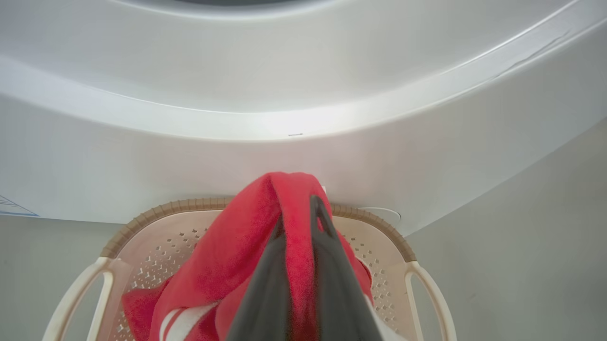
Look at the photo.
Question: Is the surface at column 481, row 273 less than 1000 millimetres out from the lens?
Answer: Yes.

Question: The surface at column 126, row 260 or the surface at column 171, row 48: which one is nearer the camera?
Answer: The surface at column 171, row 48.

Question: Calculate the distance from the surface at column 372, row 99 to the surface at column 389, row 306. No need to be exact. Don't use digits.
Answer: Two hundred forty-three millimetres.

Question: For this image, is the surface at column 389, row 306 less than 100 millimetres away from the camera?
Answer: No.

